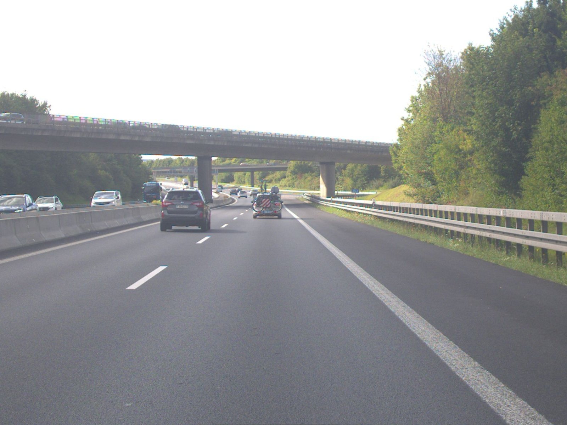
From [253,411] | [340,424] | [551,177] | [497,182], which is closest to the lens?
[340,424]

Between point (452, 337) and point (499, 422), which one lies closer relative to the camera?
point (499, 422)

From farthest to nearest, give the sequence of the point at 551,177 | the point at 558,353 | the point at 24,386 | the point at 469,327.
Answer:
the point at 551,177, the point at 469,327, the point at 558,353, the point at 24,386

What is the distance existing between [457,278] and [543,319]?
724 centimetres

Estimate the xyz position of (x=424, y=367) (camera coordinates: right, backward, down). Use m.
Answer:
(1.25, -10.73, 1.36)

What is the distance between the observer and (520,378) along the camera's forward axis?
400 inches

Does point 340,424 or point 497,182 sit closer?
point 340,424

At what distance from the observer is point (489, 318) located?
15.1 metres

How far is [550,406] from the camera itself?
8902 mm

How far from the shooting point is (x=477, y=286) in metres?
20.1

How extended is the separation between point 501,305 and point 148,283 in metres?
6.37

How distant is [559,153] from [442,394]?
30585 mm

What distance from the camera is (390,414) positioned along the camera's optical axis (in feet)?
27.7

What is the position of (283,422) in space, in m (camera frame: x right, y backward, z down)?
(0.00, -8.31, 1.43)

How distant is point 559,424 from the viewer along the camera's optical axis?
8.23 metres

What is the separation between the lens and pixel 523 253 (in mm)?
29880

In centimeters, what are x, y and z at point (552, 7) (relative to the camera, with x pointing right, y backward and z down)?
(1151, -5189, -873)

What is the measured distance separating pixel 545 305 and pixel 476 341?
4.47 metres

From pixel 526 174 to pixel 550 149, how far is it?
2.35m

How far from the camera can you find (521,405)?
893 centimetres

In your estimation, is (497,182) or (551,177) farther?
(497,182)

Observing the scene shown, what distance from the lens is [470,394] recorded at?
30.8ft

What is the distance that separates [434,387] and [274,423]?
1835 millimetres
